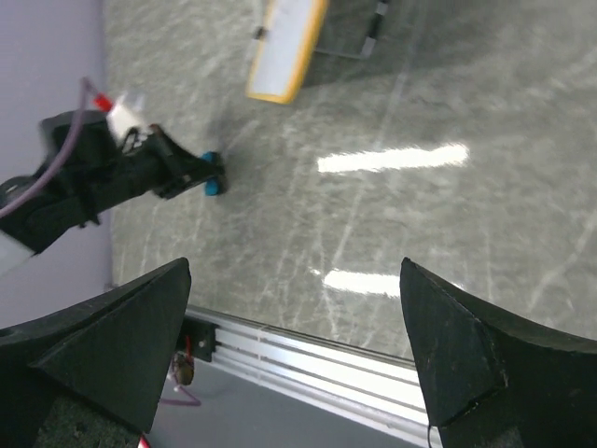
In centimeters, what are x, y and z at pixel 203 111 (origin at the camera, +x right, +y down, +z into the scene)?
(-17.5, -19.0, 62.8)

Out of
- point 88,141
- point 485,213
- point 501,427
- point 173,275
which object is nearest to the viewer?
point 501,427

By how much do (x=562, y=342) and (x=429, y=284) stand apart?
0.150 ft

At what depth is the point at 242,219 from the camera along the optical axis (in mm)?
585

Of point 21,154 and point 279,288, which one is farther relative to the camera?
point 21,154

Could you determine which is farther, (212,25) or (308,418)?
(212,25)

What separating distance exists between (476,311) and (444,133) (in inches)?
13.64

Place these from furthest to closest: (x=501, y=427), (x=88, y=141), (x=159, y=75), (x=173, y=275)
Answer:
(x=159, y=75), (x=88, y=141), (x=173, y=275), (x=501, y=427)

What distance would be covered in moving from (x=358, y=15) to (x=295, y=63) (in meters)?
0.23

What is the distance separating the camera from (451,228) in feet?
1.30

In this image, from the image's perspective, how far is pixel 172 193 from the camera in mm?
534

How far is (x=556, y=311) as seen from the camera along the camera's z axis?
344mm

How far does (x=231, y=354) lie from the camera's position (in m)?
0.61

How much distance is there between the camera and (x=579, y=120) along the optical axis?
0.33 metres

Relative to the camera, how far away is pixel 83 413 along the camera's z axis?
0.262ft

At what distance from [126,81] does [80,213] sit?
47.4cm

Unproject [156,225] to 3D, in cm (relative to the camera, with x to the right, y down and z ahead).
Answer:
(-29.8, 0.6, 72.8)

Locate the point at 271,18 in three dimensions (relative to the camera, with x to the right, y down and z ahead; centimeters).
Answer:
(-4.5, -27.0, 48.1)

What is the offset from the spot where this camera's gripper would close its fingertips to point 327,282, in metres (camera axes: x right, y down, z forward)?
(0.035, 0.062, 0.346)

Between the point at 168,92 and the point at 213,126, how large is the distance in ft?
0.49

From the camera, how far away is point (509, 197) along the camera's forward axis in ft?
1.19

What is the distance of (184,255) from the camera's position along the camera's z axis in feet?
2.23

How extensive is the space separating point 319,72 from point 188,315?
476 mm

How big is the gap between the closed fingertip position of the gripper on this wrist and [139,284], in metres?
0.06

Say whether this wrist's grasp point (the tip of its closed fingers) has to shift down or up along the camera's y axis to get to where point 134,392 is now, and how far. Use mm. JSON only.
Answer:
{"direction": "down", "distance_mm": 30}

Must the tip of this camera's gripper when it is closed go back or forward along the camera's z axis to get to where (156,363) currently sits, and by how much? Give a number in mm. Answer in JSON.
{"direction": "back", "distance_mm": 33}

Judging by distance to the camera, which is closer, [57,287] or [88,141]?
[88,141]
